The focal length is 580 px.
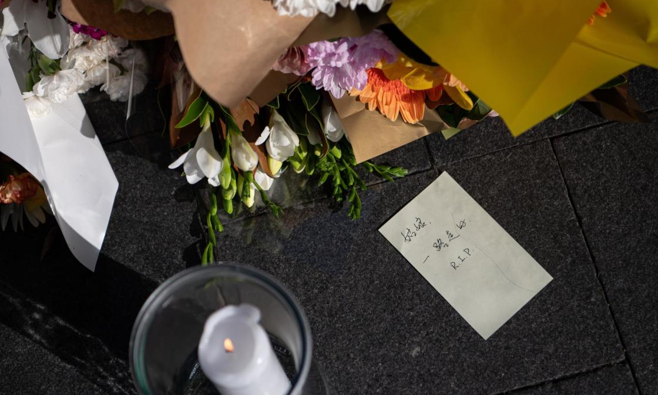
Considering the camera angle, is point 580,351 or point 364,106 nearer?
point 364,106

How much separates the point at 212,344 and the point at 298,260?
1.11 ft

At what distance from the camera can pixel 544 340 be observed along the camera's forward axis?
0.81m

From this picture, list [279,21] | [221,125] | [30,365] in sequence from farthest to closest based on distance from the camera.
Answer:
[30,365], [221,125], [279,21]

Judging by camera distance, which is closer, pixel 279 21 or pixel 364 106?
pixel 279 21

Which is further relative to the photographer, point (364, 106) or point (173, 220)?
point (173, 220)

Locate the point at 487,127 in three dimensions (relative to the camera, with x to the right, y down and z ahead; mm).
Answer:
(235, -104, 865)

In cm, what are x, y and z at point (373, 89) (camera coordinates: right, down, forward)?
(5, -12, 63)

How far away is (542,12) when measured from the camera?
43cm

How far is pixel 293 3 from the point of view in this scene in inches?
16.9

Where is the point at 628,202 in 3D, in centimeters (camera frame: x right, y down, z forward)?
(44, 1, 85)

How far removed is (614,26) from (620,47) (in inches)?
1.1

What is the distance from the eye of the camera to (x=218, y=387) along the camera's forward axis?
0.51 metres

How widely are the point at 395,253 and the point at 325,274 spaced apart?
0.10 metres

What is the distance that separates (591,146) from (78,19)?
2.34 ft

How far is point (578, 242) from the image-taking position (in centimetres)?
83

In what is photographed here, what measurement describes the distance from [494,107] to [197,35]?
8.7 inches

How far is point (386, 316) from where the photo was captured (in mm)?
812

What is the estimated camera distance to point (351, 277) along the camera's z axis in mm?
824

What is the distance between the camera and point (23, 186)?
75 cm

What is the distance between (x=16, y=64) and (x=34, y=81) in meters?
0.03

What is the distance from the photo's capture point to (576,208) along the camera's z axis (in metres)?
0.85

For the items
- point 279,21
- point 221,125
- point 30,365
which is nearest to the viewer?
point 279,21
